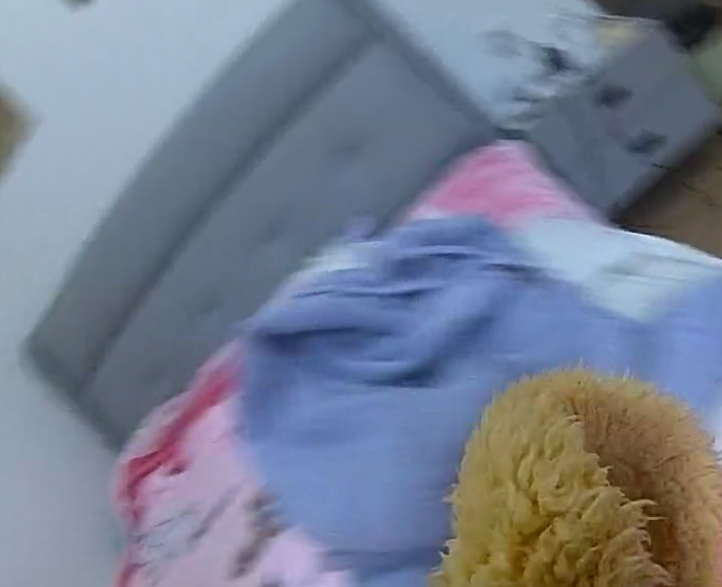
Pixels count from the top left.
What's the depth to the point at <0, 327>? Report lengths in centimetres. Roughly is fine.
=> It's roughly 204 centimetres from the lens.
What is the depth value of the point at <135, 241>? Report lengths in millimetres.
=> Approximately 1850 millimetres.
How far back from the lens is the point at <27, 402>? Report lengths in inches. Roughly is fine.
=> Roughly 75 inches.
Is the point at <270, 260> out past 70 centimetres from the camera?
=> yes
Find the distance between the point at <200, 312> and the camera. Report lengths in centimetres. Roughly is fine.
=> Its depth is about 186 centimetres.
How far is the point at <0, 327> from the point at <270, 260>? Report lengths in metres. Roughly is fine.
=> Looks like 1.10 metres.
